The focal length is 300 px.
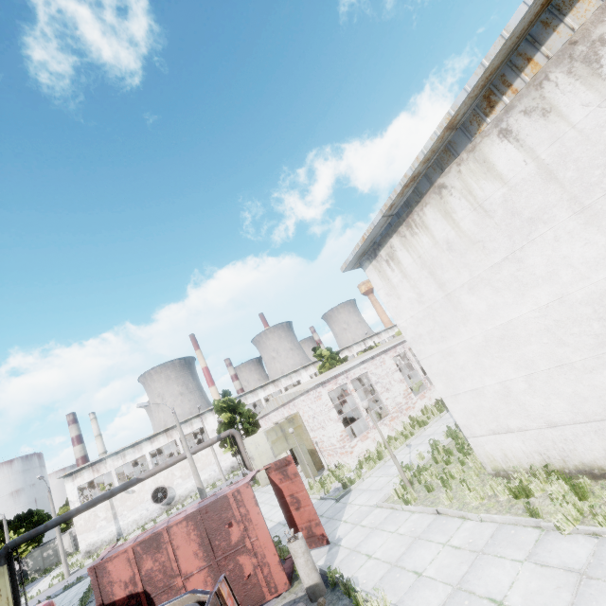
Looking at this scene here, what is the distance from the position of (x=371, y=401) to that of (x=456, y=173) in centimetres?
1930

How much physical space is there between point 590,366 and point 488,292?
2.53 meters

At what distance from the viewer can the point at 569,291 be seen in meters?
6.46

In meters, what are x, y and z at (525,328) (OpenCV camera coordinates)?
(5.37, 0.61, 7.33)

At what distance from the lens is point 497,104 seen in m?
6.64

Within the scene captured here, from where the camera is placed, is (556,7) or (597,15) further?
(556,7)

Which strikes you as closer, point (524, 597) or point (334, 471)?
point (524, 597)

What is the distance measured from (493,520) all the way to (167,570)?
9418 millimetres

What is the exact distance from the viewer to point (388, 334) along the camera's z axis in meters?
69.3

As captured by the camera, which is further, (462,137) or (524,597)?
(462,137)

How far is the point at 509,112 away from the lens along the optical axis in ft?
21.3

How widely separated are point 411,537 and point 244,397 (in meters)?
44.7

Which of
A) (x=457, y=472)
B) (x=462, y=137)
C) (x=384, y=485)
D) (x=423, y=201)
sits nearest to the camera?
(x=462, y=137)

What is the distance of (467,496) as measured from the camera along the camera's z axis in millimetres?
8414

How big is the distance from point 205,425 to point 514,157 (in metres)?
49.0

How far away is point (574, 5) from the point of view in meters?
5.38

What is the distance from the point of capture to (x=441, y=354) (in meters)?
9.38

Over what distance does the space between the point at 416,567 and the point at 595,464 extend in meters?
4.74

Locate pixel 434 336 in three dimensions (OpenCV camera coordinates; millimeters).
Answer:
(4088, 1048, 9445)

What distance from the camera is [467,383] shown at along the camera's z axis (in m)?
8.94

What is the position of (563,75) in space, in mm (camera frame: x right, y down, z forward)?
(4917, -4292, 5711)

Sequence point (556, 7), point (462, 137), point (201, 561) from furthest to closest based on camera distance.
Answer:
point (201, 561) > point (462, 137) > point (556, 7)

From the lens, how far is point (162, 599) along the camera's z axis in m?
9.05
